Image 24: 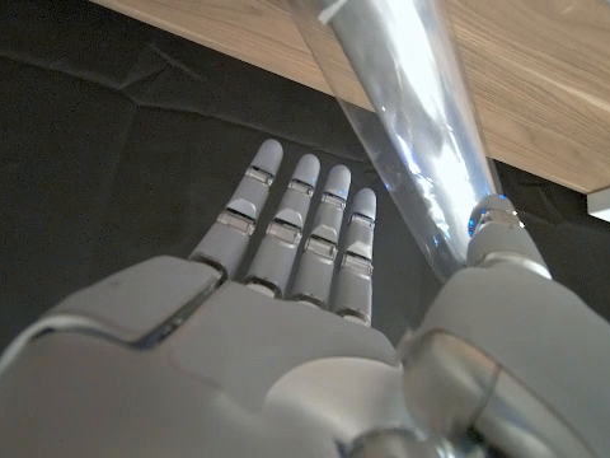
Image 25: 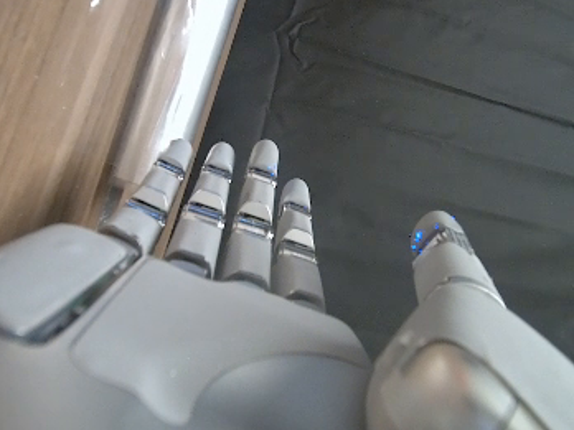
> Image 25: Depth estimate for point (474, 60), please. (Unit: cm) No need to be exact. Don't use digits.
sixty-one centimetres
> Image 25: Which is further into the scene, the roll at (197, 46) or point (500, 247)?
point (500, 247)
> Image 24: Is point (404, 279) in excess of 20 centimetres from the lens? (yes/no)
yes
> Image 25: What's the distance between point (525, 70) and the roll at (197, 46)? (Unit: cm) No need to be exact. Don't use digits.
sixty-one centimetres
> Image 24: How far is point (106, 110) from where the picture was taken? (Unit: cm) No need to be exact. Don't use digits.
forty-four centimetres
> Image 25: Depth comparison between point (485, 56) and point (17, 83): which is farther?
point (485, 56)
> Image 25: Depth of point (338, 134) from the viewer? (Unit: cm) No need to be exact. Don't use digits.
fifty-eight centimetres
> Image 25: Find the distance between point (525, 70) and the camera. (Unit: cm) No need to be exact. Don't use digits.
sixty-two centimetres
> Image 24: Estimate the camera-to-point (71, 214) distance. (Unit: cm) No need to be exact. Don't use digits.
forty centimetres
